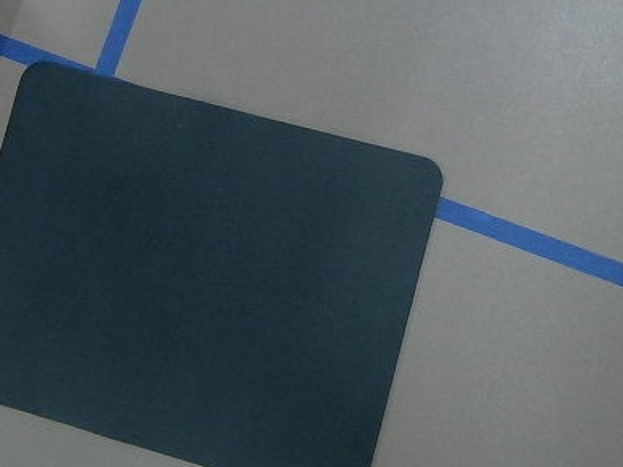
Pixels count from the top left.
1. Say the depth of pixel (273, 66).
Approx. 347 millimeters.
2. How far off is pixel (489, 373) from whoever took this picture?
Approx. 347 millimeters.
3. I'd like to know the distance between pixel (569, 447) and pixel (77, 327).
Approx. 233 millimeters.
